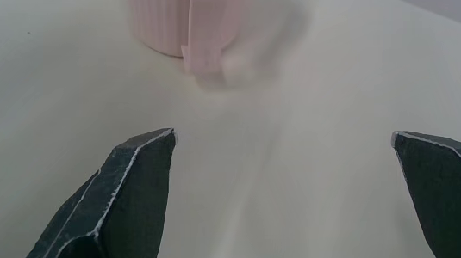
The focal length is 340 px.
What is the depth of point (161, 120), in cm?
18.5
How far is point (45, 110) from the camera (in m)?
0.174
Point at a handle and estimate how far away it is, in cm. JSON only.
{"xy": [204, 1], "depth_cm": 15.1}
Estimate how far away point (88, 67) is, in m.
0.194
